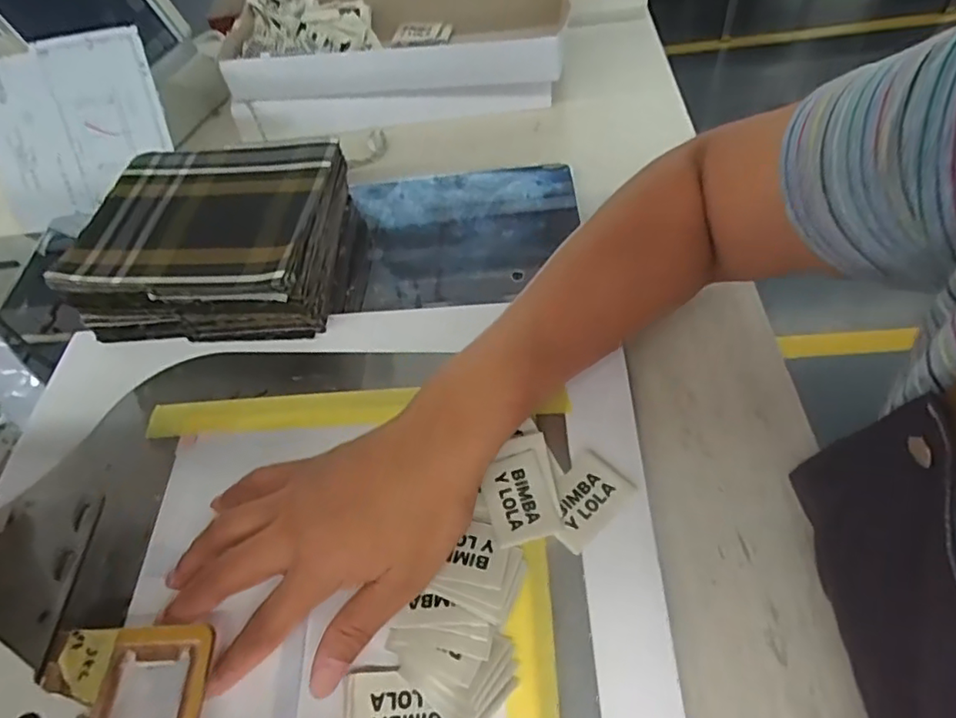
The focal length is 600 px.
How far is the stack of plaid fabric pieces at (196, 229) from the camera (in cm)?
43.4
